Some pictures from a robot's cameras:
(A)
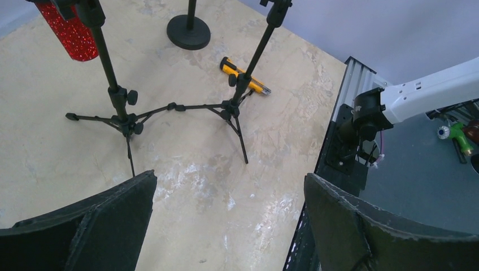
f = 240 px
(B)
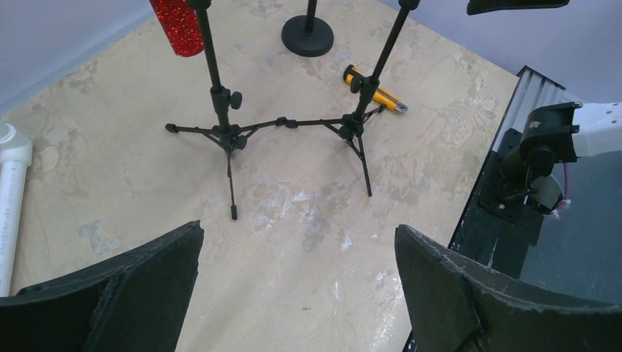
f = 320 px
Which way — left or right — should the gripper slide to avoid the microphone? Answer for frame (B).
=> right
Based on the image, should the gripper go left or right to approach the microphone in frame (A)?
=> left
